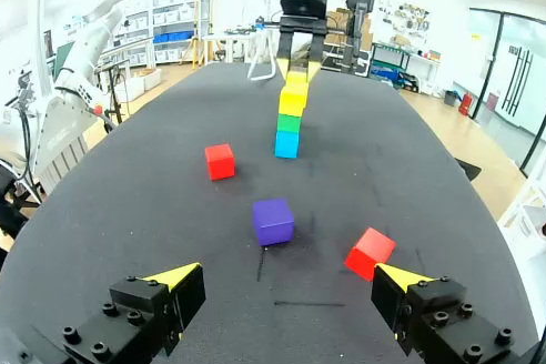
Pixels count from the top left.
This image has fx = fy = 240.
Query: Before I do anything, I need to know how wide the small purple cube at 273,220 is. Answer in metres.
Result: 0.034
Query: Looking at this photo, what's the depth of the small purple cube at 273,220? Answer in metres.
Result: 0.197
